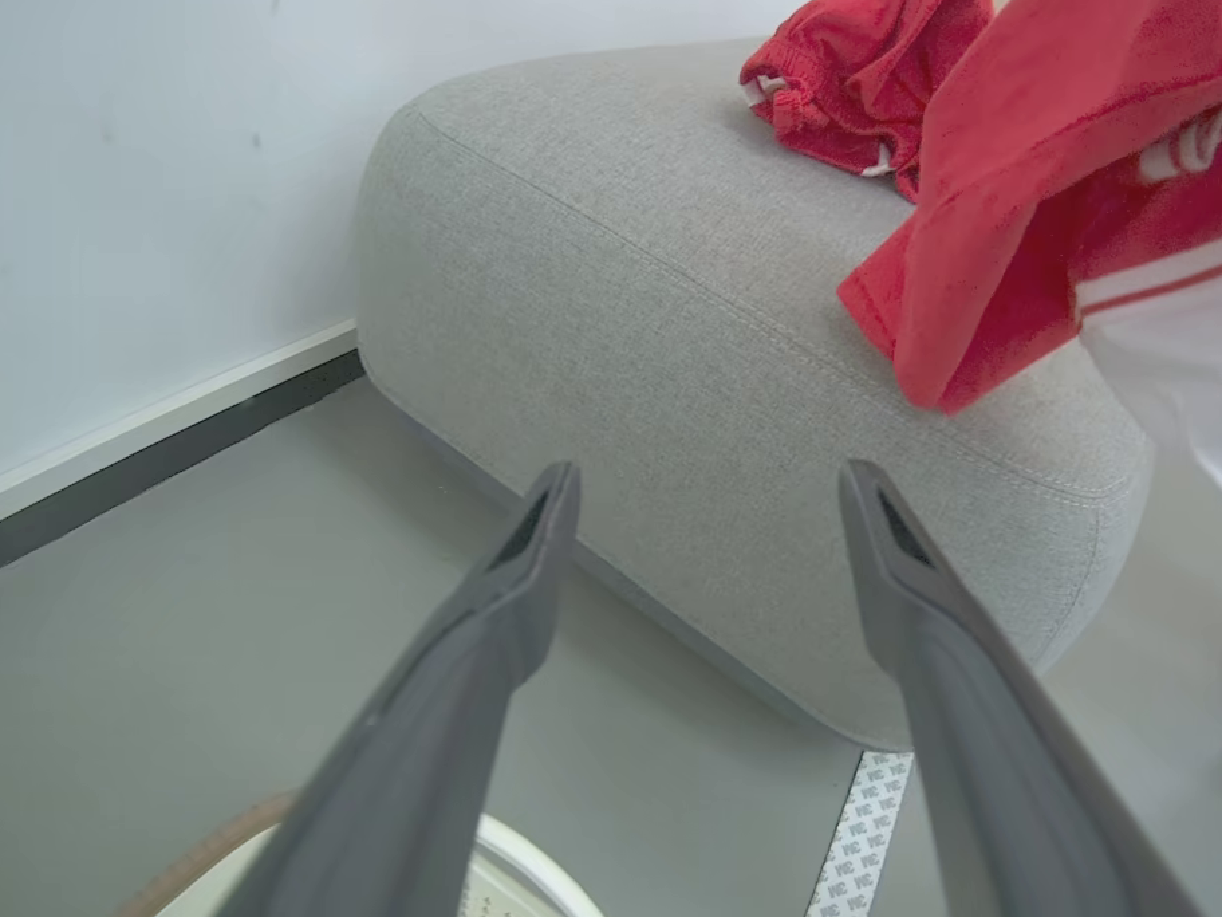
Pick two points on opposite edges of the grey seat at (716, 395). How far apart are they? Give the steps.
Real size ≈ 29.7 cm
Edge pixels: (581, 538), (902, 199)
Apparent size = √((902 - 581)² + (538 - 199)²) = 467 px
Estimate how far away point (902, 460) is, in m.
0.32
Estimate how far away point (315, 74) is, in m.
0.45
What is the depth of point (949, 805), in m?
0.07
